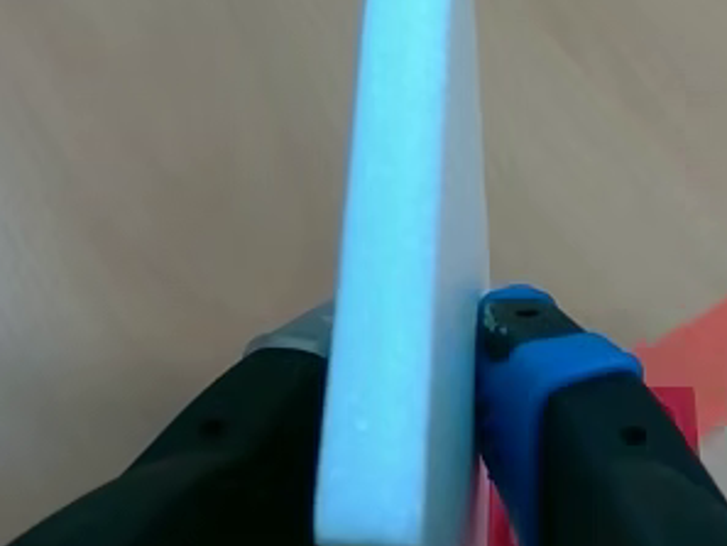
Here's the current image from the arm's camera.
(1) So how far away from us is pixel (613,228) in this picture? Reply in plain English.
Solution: The camera sees pixel (613,228) at a depth of 18.9 centimeters.
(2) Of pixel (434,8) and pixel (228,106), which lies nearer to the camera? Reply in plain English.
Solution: Comparing pixel (434,8) and pixel (228,106), the smaller distance from the camera belongs to pixel (434,8).
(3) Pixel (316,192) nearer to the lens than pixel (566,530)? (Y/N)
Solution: N
